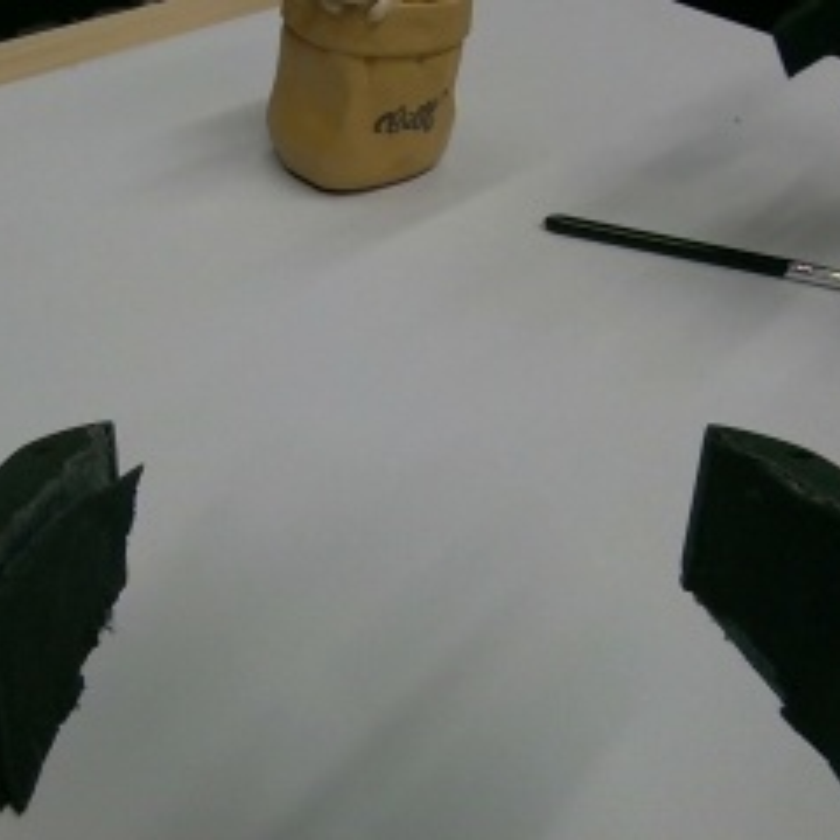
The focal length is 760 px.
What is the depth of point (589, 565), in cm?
21.7
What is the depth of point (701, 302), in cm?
30.4
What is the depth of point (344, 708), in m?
0.185
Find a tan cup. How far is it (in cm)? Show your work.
Location: (362, 110)
Edge pixels: (271, 96), (453, 96)
Apparent span = 453 - 271 = 182 px
Real span ≈ 7.8 cm
Depth = focal length · real span / apparent span = 760 · 7.8 / 182 = 32.6 cm
